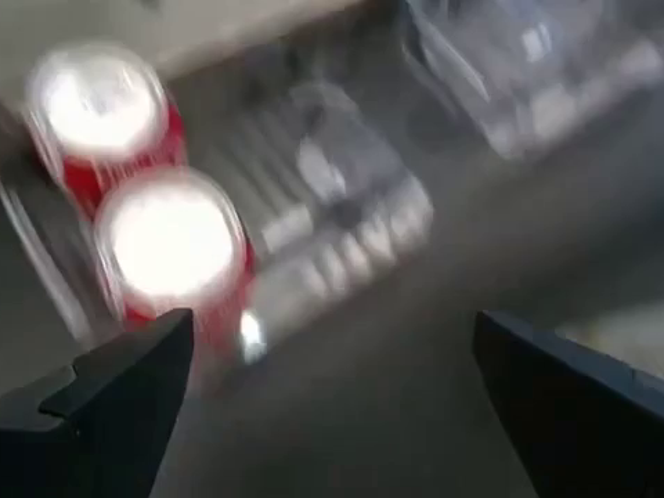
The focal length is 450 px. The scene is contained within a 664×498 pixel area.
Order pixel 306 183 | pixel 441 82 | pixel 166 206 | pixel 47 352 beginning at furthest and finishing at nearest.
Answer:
pixel 441 82 > pixel 306 183 > pixel 47 352 > pixel 166 206

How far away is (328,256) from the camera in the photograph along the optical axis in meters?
0.32

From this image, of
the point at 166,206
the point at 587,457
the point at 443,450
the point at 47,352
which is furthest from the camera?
the point at 443,450

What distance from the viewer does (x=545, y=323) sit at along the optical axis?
340mm

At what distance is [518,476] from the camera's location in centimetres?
29.6

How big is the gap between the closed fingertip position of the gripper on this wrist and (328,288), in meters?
0.20

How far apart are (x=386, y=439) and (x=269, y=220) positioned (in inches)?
6.53

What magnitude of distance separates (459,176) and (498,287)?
9.3 cm

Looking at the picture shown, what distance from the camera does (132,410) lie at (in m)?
0.07

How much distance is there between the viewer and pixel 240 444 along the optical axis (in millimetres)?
267

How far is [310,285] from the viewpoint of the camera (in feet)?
1.02

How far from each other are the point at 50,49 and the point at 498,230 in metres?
0.38

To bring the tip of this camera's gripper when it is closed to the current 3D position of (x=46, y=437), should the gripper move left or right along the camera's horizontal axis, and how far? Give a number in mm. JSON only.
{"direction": "left", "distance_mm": 35}

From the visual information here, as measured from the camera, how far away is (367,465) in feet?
0.91

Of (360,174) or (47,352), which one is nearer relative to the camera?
(47,352)

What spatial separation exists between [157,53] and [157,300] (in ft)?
0.85

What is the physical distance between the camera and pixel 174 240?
0.547ft

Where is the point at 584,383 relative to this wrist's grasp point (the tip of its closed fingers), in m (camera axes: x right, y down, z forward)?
(0.040, 0.001, -0.035)

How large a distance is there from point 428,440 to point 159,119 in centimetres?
24.7

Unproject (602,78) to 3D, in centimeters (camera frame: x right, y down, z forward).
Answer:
(25.2, -16.0, 44.1)

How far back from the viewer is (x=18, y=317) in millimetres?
264

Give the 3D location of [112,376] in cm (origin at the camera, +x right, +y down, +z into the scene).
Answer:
(-3.4, 2.0, 6.6)

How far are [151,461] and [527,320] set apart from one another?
311 mm

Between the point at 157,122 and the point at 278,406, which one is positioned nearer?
the point at 157,122

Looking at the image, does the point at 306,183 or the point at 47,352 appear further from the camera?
the point at 306,183

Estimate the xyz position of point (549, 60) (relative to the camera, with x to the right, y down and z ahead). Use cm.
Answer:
(20.2, -17.6, 43.6)

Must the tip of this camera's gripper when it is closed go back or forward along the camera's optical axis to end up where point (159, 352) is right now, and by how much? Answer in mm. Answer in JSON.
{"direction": "back", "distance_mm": 28}
